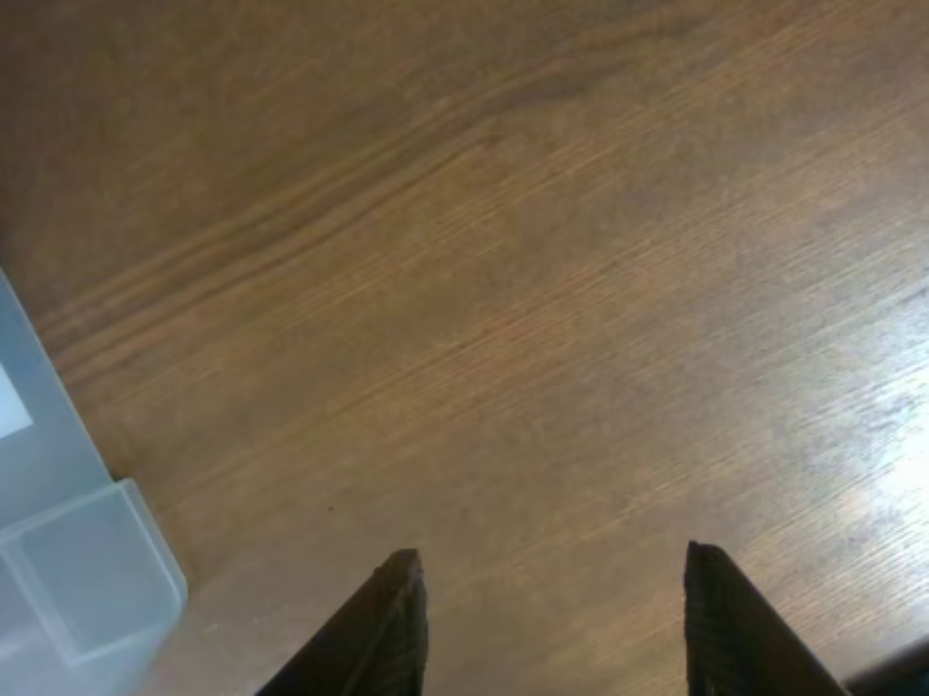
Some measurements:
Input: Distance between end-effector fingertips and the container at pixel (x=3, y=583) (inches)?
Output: 14.8 in
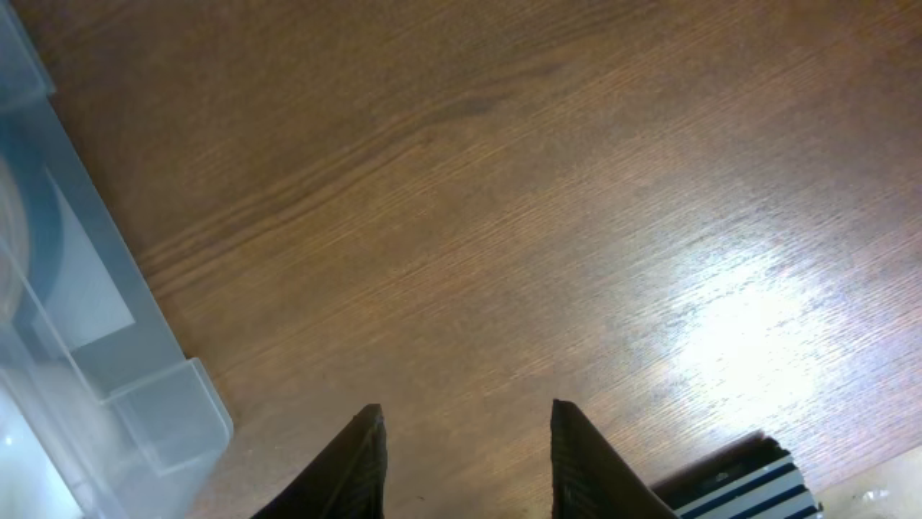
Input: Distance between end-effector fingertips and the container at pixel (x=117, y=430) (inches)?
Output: 14.8 in
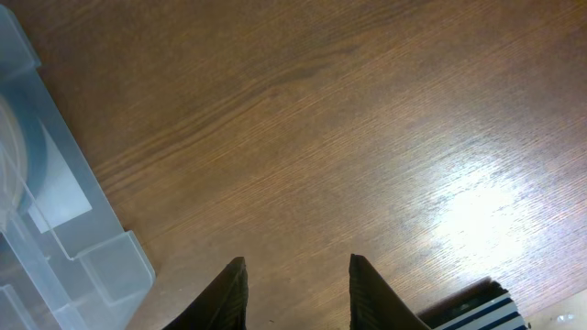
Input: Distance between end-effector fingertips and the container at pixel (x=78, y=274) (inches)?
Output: 14.8 in
